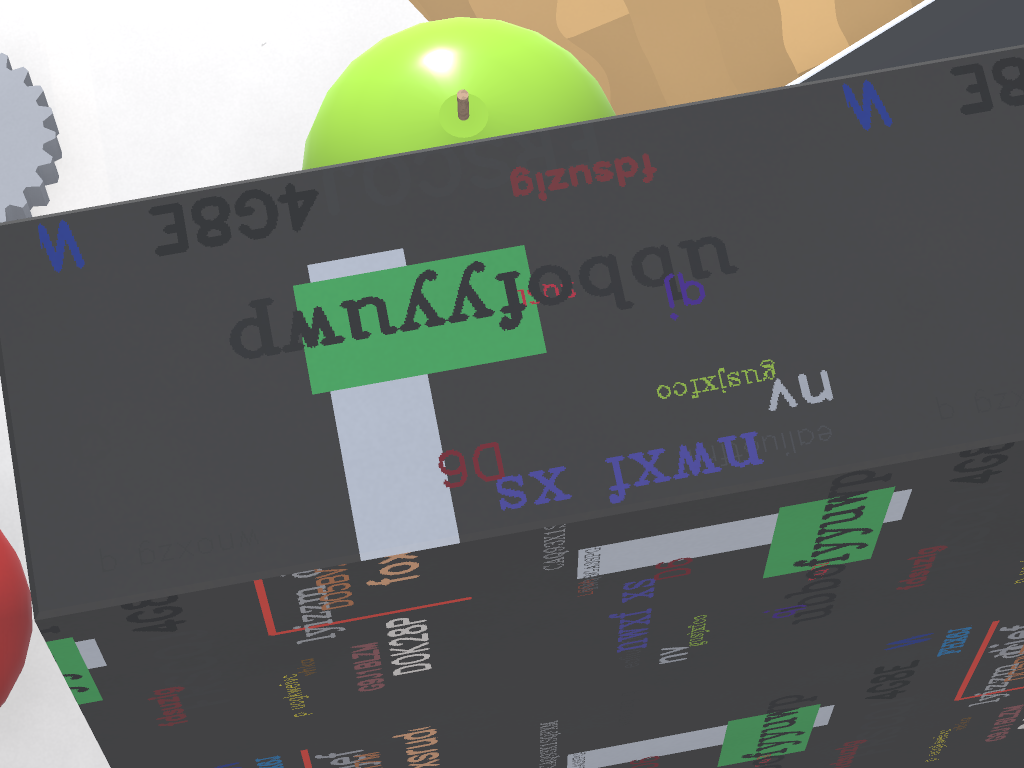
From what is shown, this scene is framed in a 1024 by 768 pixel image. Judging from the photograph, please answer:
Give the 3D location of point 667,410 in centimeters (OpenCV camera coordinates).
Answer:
(2.1, 0.3, 40.5)

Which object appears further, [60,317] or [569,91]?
[569,91]

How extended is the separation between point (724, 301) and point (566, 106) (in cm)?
27.5

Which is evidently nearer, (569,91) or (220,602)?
(220,602)

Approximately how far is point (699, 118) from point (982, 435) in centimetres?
5.9

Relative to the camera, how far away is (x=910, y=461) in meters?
0.403

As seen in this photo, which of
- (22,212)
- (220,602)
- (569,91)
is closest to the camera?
(220,602)

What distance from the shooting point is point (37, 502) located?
40.0cm

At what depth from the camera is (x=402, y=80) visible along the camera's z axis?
2.226ft

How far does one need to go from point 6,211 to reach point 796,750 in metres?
0.274

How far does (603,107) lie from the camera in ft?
2.266

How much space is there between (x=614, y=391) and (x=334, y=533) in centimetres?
4.2

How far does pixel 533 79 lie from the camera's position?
0.679 metres

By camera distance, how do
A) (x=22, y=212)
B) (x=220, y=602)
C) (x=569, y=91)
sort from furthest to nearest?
(x=22, y=212)
(x=569, y=91)
(x=220, y=602)

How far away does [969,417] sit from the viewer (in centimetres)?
40.4

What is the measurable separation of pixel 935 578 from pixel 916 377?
0.060 meters

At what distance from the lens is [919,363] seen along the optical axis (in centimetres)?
40.7

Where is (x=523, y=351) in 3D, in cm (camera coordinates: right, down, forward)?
(0.2, -0.4, 40.8)

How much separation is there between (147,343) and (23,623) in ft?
0.893

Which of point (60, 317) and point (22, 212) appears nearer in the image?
point (60, 317)

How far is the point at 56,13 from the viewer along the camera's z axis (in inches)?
29.92

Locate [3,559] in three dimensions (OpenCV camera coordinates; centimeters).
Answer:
(-11.0, 3.8, 66.6)

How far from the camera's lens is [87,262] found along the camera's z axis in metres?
0.413
